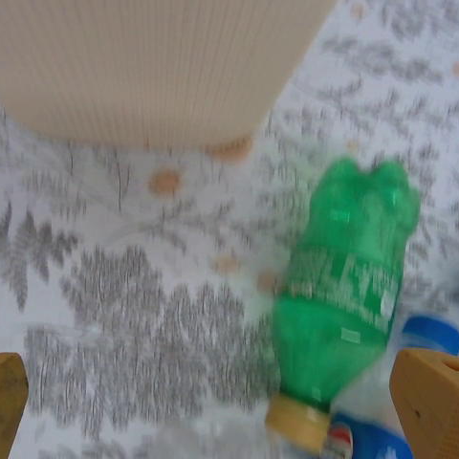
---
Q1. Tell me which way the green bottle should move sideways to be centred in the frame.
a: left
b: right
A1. a: left

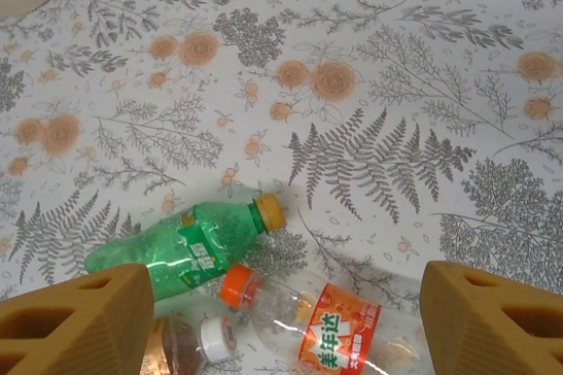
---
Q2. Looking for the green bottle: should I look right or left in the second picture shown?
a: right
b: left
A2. b: left

